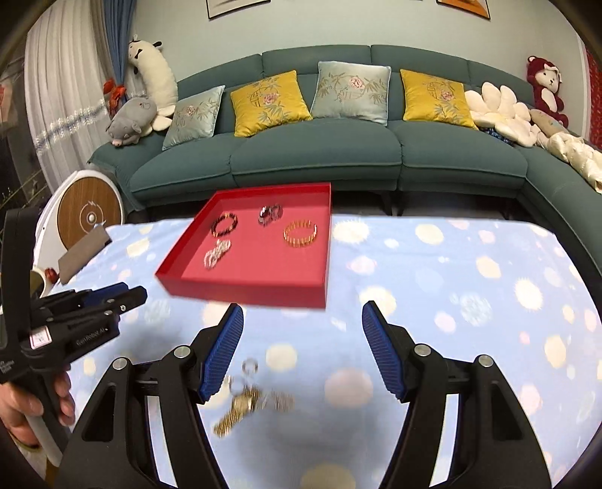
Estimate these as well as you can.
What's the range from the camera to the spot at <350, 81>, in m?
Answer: approx. 0.982 metres
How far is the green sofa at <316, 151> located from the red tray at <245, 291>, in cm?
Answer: approx. 72.2 centimetres
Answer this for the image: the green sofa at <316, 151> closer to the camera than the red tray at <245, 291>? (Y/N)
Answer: N
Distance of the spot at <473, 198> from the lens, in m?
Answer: approx. 1.057 metres
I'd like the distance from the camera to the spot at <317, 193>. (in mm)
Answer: approx. 433 millimetres
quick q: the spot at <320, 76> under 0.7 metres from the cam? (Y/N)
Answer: N
